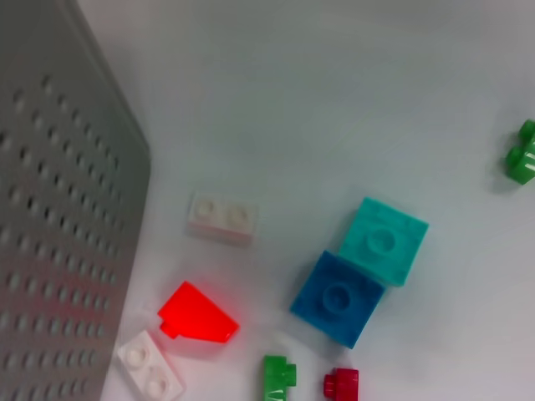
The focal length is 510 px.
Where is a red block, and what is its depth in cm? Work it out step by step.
Position in the image: (190, 317)
Edges: (169, 300), (217, 341)
Apparent span = sqrt((217 - 169)^2 + (341 - 300)^2) = 63 px
True span ≈ 2.8 cm
Distance from the camera = focal length * true span / apparent span = 510 * 2.8 / 63 = 22.7 cm
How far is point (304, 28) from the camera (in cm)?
27.4
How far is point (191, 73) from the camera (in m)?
0.270
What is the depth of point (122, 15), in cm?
28.1
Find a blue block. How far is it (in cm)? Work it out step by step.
Position in the image: (337, 301)
Edges: (307, 281), (369, 317)
Apparent span = sqrt((369 - 307)^2 + (317 - 281)^2) = 72 px
True span ≈ 3.1 cm
Distance from the camera = focal length * true span / apparent span = 510 * 3.1 / 72 = 22.0 cm
